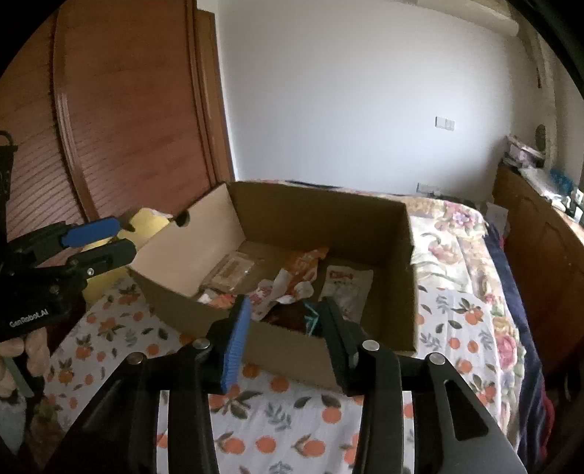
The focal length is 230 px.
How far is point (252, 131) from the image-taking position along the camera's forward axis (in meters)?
1.983

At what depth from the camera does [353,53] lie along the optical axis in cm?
129.1

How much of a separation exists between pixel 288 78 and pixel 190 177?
128.3 cm

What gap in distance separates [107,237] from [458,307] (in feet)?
1.522

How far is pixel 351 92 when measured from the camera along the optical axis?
58.91 inches

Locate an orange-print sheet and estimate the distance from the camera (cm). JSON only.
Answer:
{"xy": [291, 434], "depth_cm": 16.9}

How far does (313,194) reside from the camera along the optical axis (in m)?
0.344

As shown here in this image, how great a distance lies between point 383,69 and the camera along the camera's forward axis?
1.295 meters

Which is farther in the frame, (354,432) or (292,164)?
(292,164)

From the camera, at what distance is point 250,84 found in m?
1.701

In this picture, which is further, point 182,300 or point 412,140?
point 412,140

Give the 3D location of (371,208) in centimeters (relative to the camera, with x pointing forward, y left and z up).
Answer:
(31.8, -11.7, 4.3)

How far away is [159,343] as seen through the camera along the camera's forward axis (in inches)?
10.16

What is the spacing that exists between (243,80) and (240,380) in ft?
7.251

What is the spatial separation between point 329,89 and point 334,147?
51.1 centimetres

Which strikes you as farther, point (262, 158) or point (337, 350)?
point (262, 158)

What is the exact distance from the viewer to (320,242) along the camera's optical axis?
1.262 ft

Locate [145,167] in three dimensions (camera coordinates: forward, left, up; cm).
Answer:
(74.7, 58.8, 28.7)
